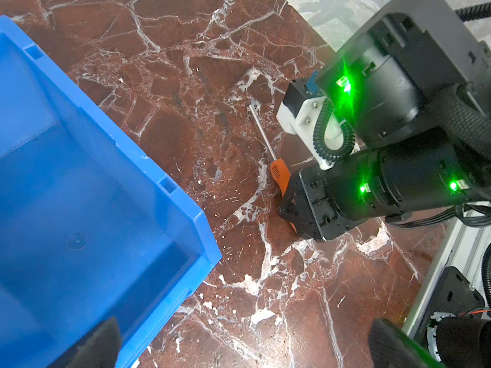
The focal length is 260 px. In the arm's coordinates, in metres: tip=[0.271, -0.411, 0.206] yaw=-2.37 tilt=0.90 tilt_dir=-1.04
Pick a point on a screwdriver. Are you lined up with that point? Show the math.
Screwdriver: pixel (280, 171)
Where the gripper would land if lowered straight down: (188, 316)
Error right in the picture: about 0.103 m
Error up in the picture: about 0.159 m
Picture right, in the arm's axes = (cos(yaw), sin(yaw)) = (cos(-2.37), sin(-2.37)) = (-0.717, -0.697)
Picture up, in the arm's axes = (-sin(yaw), cos(yaw)) = (0.697, -0.717)
Move = error right * picture right + error up * picture up = 0.103 * (-0.717, -0.697) + 0.159 * (0.697, -0.717) = (0.037, -0.186) m
Goal = tip + move = (0.271, -0.411) + (0.037, -0.186) = (0.308, -0.597) m
Distance to move = sqrt(0.037^2 + (-0.186)^2) = 0.190 m
Lined up (within 0.02 m)? 0.190 >= 0.02, so no
